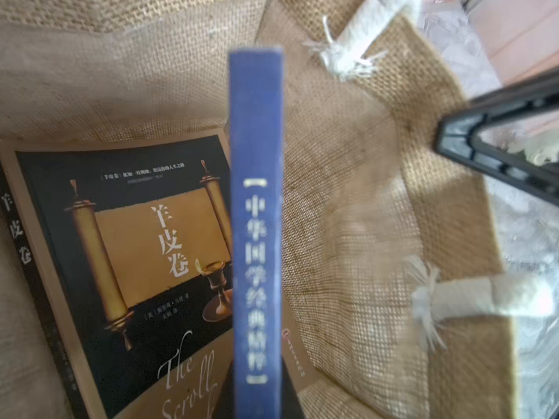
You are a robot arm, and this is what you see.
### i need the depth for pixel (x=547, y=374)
19 inches

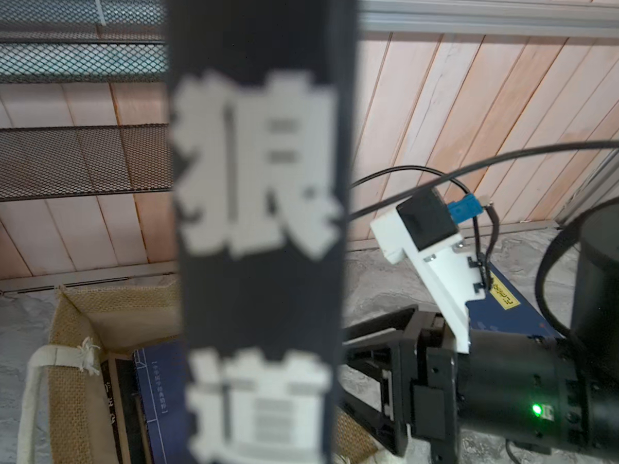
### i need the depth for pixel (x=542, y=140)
26 inches

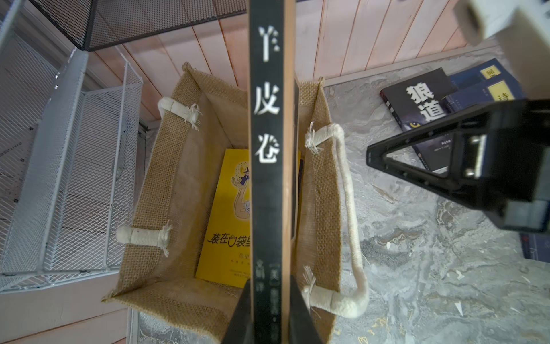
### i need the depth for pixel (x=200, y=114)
10 inches

